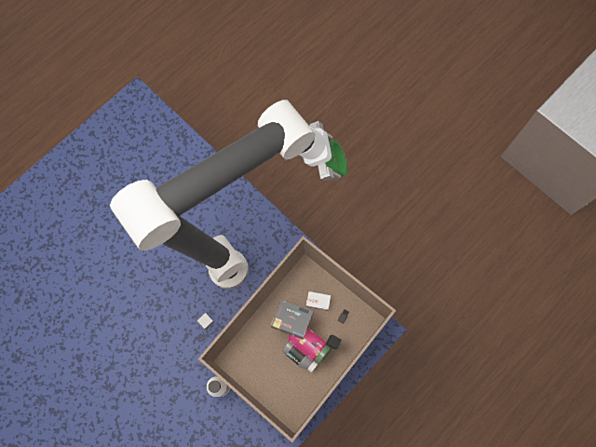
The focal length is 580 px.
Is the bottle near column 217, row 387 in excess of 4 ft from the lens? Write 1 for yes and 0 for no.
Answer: 1
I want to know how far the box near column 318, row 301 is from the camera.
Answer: 5.2 ft
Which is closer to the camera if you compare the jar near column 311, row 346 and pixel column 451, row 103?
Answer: the jar near column 311, row 346
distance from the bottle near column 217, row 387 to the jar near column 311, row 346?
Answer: 0.8 ft
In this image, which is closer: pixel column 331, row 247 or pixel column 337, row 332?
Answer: pixel column 337, row 332
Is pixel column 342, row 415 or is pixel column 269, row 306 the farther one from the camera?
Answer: pixel column 342, row 415
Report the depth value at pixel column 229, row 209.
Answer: 5.6 ft
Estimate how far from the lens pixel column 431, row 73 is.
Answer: 9.3 ft
